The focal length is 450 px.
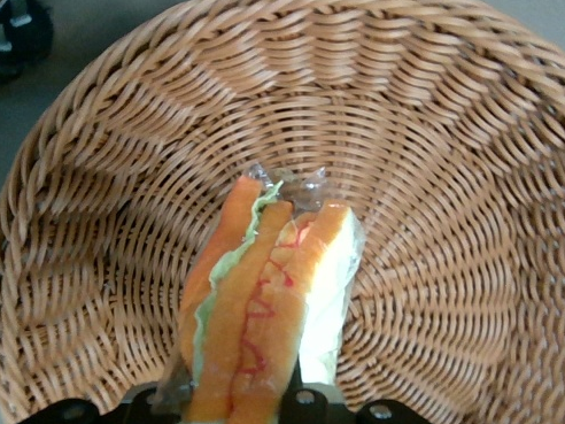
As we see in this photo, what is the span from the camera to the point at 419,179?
220mm

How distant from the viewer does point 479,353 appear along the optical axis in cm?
23.9

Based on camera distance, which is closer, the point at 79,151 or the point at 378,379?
the point at 79,151

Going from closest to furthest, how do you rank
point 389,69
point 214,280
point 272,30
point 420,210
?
1. point 214,280
2. point 272,30
3. point 389,69
4. point 420,210

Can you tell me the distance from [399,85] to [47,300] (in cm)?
18.8

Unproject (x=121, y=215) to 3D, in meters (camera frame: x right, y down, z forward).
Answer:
(-0.081, 0.002, 0.221)

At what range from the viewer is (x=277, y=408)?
0.12m

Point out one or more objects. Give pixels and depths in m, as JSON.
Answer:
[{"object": "sandwich", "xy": [263, 338], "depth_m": 0.129}]

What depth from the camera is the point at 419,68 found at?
0.638 feet

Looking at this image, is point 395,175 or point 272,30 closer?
point 272,30

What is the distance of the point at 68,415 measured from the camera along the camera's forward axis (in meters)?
0.11

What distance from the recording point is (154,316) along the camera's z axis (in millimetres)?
228

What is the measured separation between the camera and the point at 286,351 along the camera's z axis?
128mm

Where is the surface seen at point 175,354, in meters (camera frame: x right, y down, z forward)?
(-0.034, 0.045, 0.139)

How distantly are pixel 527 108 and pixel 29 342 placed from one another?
0.24m

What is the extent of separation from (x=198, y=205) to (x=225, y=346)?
10.1 cm

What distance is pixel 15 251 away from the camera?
0.18 m

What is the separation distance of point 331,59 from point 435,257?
0.11 m
